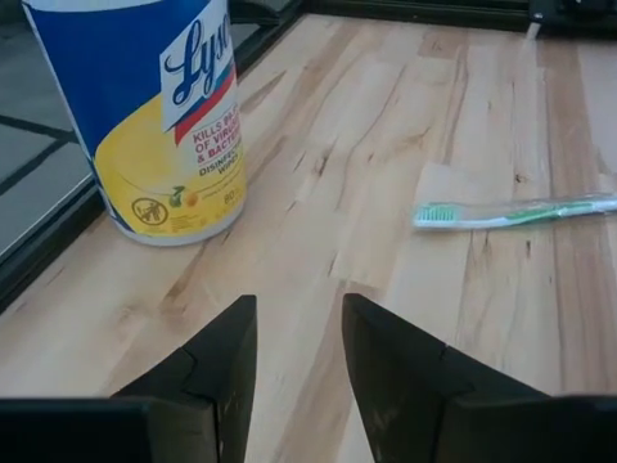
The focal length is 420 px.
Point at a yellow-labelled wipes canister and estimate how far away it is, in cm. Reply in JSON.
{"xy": [139, 52], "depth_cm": 20.7}
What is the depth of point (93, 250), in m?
0.312
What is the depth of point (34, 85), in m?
2.534
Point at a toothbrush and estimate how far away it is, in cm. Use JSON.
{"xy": [447, 216], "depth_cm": 30.1}
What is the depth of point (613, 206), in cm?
30.1
